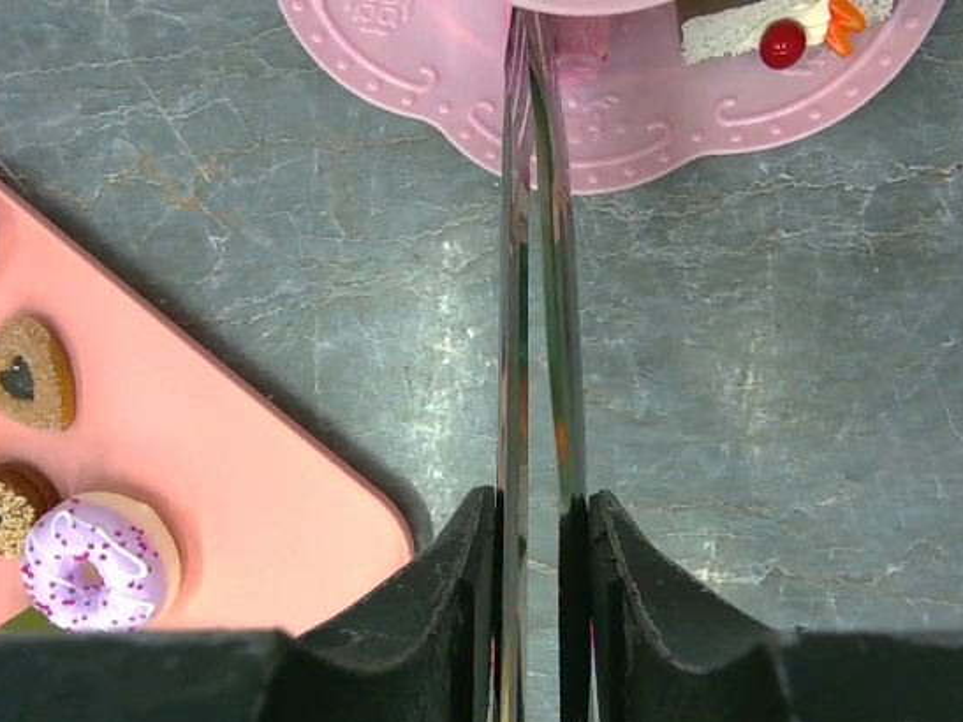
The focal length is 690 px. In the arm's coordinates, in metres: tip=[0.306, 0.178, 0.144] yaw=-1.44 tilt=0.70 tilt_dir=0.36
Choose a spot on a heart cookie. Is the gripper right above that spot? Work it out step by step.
Heart cookie: pixel (32, 374)
Spot straight below the gripper: (605, 403)
Error right in the image ≈ -0.255 m
Error up in the image ≈ 0.008 m
Image right, in the arm's axes = (cos(yaw), sin(yaw)) = (cos(-1.44), sin(-1.44)) = (0.130, -0.991)
Image up, in the arm's axes = (-sin(yaw), cos(yaw)) = (0.991, 0.130)
Move = error right × image right + error up × image up = -0.255 × (0.130, -0.991) + 0.008 × (0.991, 0.130) = (-0.025, 0.254) m
Target = tip + move = (0.306, 0.178) + (-0.025, 0.254) = (0.281, 0.432) m
Length of the move = √((-0.025)² + 0.254²) = 0.255 m
Lined up (within 0.02 m)? 0.255 ≥ 0.02, so no
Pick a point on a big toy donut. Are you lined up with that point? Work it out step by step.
Big toy donut: pixel (99, 555)
Spot straight below the gripper: (605, 403)
Error right in the image ≈ -0.216 m
Error up in the image ≈ -0.067 m
Image right, in the arm's axes = (cos(yaw), sin(yaw)) = (cos(-1.44), sin(-1.44)) = (0.130, -0.991)
Image up, in the arm's axes = (-sin(yaw), cos(yaw)) = (0.991, 0.130)
Move = error right × image right + error up × image up = -0.216 × (0.130, -0.991) + (-0.067) × (0.991, 0.130) = (-0.094, 0.205) m
Target = tip + move = (0.306, 0.178) + (-0.094, 0.205) = (0.212, 0.383) m
Length of the move = √((-0.094)² + 0.205²) = 0.226 m
Lined up (within 0.02 m)? 0.226 ≥ 0.02, so no
